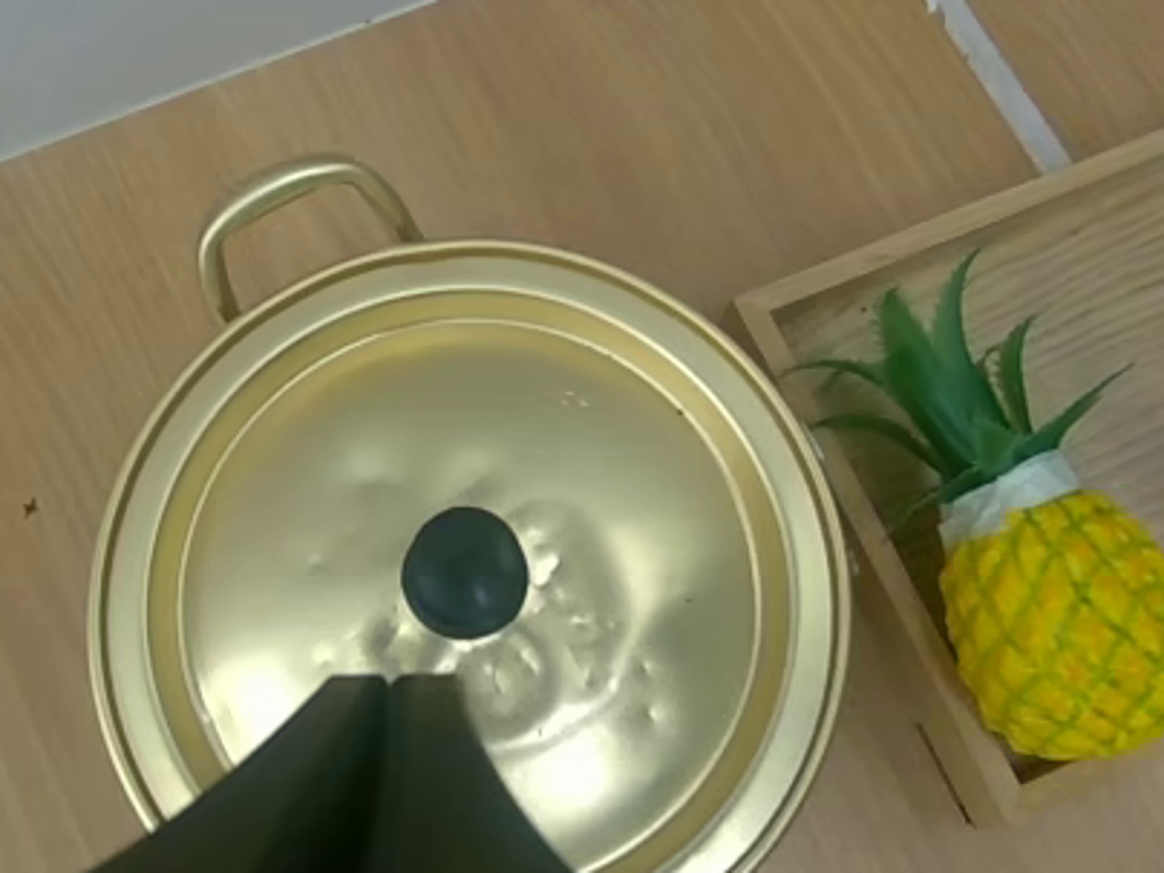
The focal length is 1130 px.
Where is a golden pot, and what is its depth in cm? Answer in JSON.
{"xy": [643, 652], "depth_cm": 24.9}
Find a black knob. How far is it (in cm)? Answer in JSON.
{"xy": [465, 566], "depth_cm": 22.8}
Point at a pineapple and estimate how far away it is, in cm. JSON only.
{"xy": [1079, 632], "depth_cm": 25.9}
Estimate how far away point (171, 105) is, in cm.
37.3
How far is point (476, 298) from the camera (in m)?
0.277
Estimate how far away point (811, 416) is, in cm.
32.0
